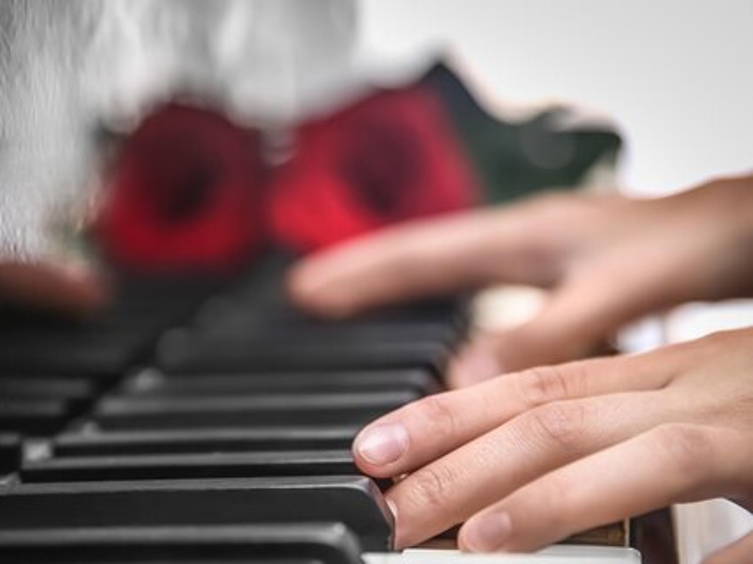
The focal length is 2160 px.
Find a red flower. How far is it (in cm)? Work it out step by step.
Pixel: (369, 171)
Edges: (268, 212), (454, 136)
Span in pixels = sqrt((454 - 268)^2 + (212 - 136)^2) = 201 px
Actual span: about 7.0 cm
Depth = focal length * actual span / span in pixels = 2160 * 7.0 / 201 = 75.2 cm
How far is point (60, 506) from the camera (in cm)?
44.9
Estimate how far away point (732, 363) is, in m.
0.47
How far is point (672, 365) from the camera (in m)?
0.48
